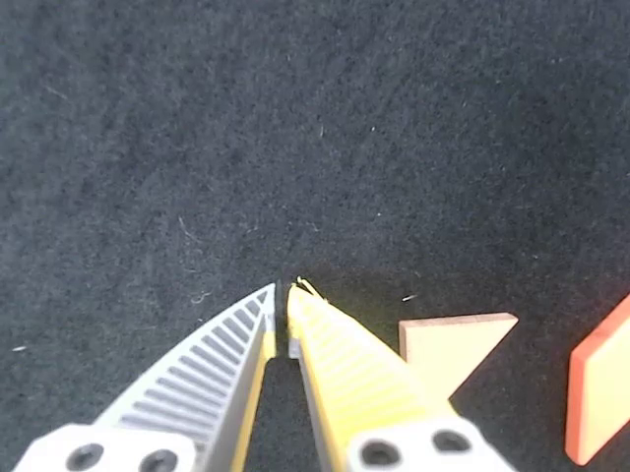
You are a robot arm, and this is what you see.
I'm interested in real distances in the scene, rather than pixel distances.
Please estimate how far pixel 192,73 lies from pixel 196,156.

2.3 cm

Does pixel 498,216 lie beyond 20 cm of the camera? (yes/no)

no

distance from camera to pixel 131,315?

13.0 cm

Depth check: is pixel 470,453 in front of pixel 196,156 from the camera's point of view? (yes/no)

yes

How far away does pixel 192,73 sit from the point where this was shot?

12.3 cm

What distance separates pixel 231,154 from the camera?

12.7 cm

